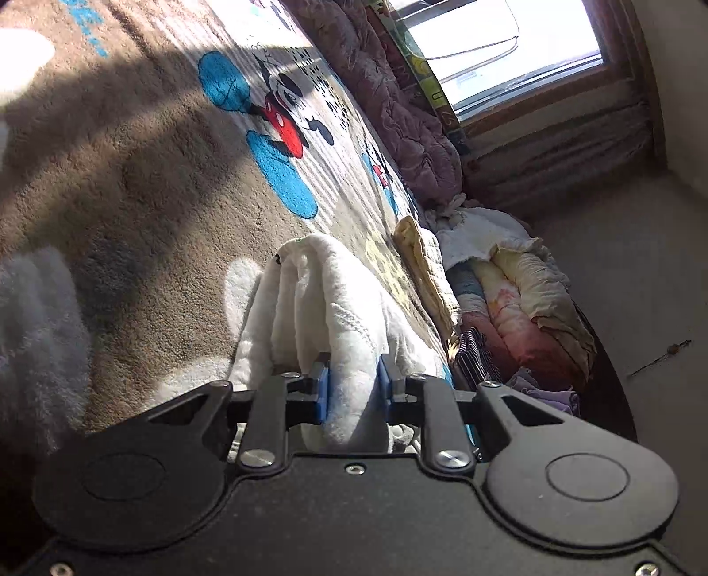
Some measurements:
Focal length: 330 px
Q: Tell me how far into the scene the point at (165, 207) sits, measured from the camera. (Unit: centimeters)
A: approx. 15.2 cm
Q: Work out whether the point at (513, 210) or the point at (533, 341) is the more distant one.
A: the point at (513, 210)
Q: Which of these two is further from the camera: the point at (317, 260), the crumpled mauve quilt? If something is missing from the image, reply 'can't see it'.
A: the crumpled mauve quilt
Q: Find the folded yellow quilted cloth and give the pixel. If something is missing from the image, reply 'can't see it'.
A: (424, 275)
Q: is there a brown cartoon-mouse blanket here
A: yes
